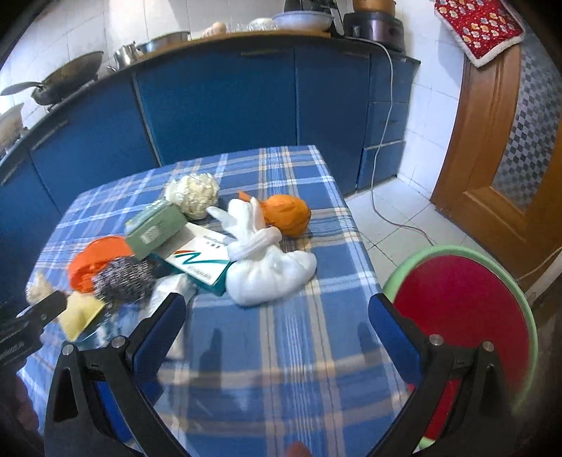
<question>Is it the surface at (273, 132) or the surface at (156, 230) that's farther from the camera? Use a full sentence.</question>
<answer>Comparing how far the surface at (273, 132) and the surface at (156, 230) are from the camera, the farther is the surface at (273, 132).</answer>
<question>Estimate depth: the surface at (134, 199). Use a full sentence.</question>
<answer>The camera is separated from the surface at (134, 199) by 29.3 cm.</answer>
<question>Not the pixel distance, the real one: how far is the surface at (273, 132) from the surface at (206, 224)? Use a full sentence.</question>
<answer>The direct distance between the surface at (273, 132) and the surface at (206, 224) works out to 53.9 cm.</answer>
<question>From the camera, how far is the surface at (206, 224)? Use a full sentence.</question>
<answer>The surface at (206, 224) lies at roughly 23.1 cm from the camera.</answer>
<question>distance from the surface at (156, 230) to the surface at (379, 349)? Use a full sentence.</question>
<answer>The surface at (156, 230) and the surface at (379, 349) sit about 20.1 cm from each other.</answer>
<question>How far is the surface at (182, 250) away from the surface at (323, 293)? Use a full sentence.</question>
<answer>The Euclidean distance from the surface at (182, 250) to the surface at (323, 293) measures 13.0 cm.</answer>
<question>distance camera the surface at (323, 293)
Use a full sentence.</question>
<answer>Measured from the camera, the surface at (323, 293) is 16.5 cm away.</answer>
